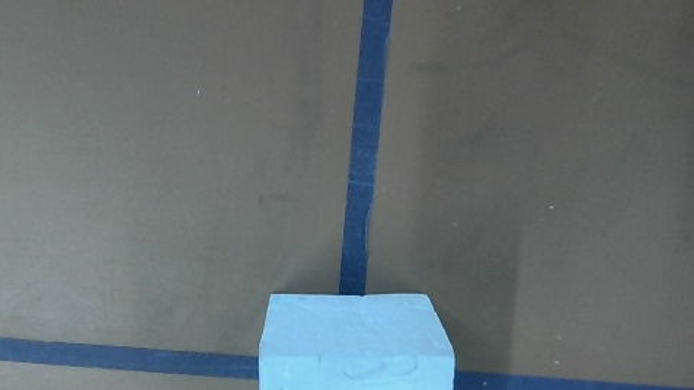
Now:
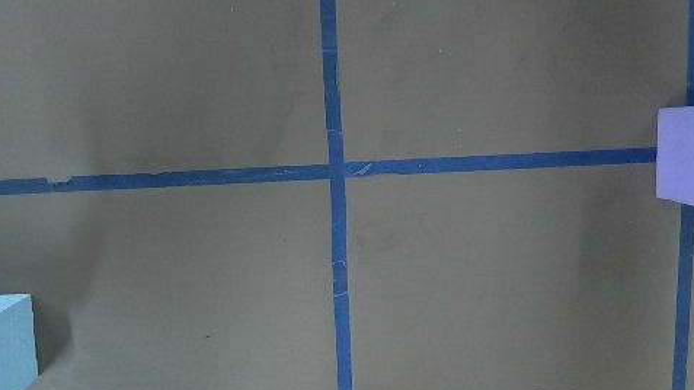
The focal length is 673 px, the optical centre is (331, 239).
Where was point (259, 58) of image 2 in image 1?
[237, 182]
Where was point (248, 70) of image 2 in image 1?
[215, 198]
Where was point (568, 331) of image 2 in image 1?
out of view
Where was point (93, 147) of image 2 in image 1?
out of view
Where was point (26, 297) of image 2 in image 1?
out of view
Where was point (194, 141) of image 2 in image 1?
[112, 302]
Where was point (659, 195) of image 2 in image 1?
out of view
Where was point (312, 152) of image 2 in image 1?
hidden
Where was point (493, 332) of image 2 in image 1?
out of view
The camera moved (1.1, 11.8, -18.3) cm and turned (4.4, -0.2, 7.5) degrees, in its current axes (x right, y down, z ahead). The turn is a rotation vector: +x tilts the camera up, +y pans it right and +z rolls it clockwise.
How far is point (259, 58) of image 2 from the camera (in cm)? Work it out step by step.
In image 1: (237, 182)
Lens distortion: small
Corrected for the turn = (237, 182) rotated by (-4.4, 0.2, -7.5) degrees = (236, 246)
Parallax in y = 246 - 58 = 188 px
Pixels from centre = 246 - 239 = 7 px
Depth = (focal length * move down - pixels from centre * move ahead) / parallax = (673 * 11.8 - 7 * (-18.3)) / 188 = (7941.4 - (-128.1)) / 188 = 8069.5 / 188 = 42.9 cm
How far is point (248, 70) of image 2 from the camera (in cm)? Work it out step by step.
In image 1: (215, 198)
Lens distortion: small
Corrected for the turn = (215, 198) rotated by (-4.4, 0.2, -7.5) degrees = (217, 265)
Parallax in y = 265 - 70 = 195 px
Pixels from centre = 265 - 239 = 26 px
Depth = (focal length * move down - pixels from centre * move ahead) / parallax = (673 * 11.8 - 26 * (-18.3)) / 195 = (7941.4 - (-475.8)) / 195 = 8417.2 / 195 = 43.2 cm
